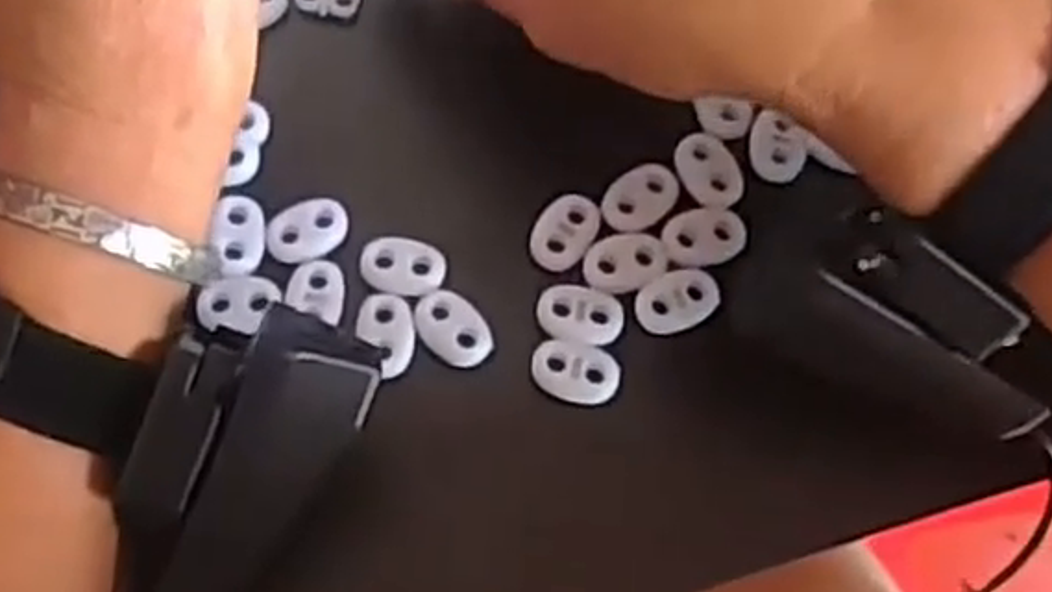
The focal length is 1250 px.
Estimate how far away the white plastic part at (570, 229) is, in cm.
33.8
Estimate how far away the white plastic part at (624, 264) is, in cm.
33.6
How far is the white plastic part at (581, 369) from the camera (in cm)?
32.6
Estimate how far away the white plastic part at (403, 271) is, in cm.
33.6
